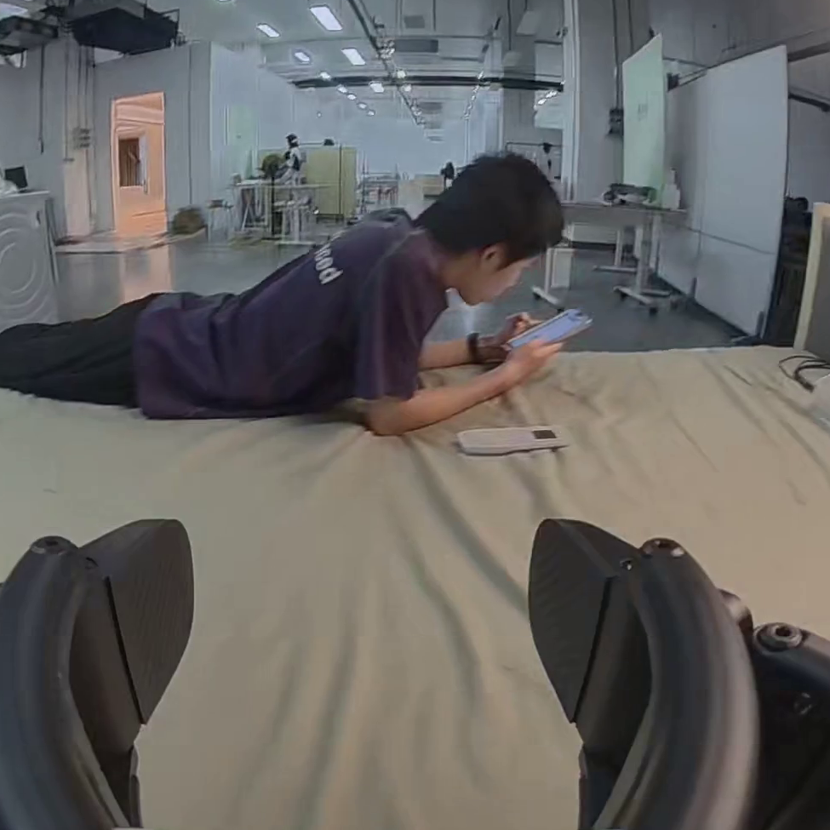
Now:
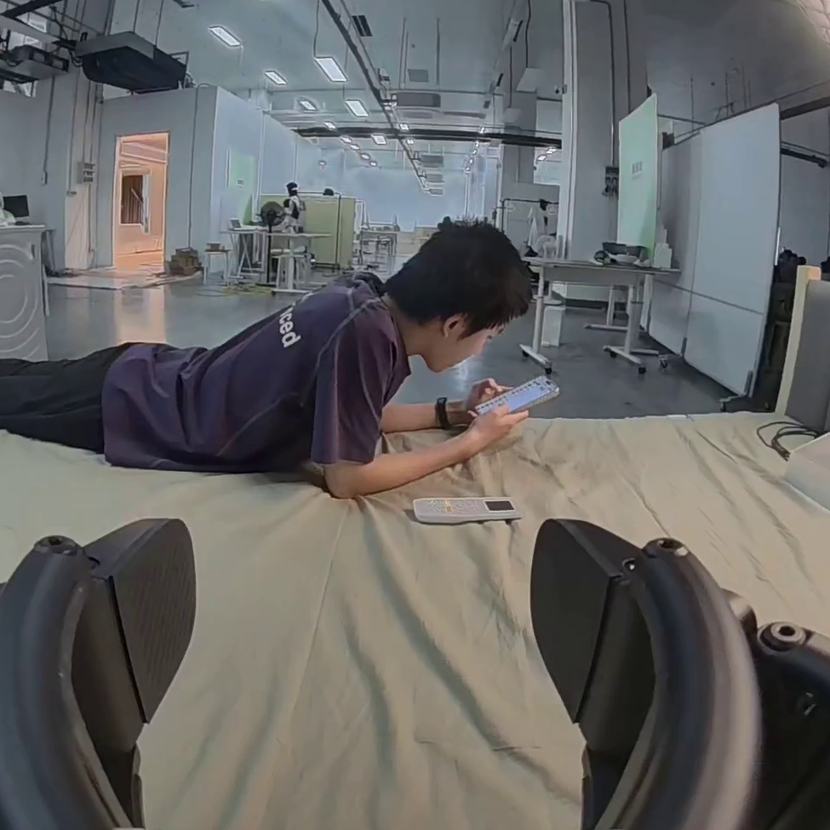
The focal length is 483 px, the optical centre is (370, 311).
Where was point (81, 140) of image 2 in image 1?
[75, 107]
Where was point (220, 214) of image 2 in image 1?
[220, 171]
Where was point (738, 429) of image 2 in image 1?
[761, 362]
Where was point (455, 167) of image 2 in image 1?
[454, 113]
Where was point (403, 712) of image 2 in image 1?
[482, 641]
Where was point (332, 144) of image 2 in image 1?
[329, 94]
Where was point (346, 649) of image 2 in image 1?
[415, 582]
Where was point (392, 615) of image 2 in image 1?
[455, 545]
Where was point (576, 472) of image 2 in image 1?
[611, 401]
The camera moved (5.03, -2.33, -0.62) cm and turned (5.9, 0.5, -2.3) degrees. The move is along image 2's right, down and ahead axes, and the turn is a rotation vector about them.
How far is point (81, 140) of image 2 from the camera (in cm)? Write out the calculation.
In image 1: (75, 107)
Lens distortion: too large to triangulate
Depth ≈ 629.3 cm
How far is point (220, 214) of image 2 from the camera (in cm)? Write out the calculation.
In image 1: (220, 171)
Lens distortion: too large to triangulate
Depth ≈ 687.3 cm
